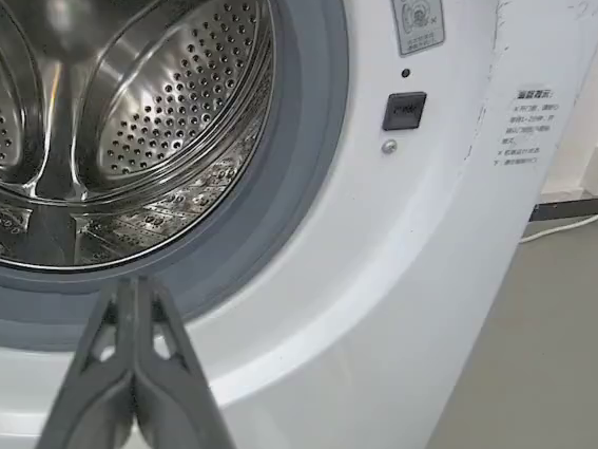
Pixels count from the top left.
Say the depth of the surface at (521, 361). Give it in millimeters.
859 millimeters.

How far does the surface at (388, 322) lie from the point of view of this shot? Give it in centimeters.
40.3 centimeters.

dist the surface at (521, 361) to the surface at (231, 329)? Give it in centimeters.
61.0 centimeters.

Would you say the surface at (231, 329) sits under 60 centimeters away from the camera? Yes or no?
Yes.

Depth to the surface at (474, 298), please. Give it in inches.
16.3 inches.

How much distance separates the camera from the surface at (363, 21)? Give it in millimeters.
298 millimeters.

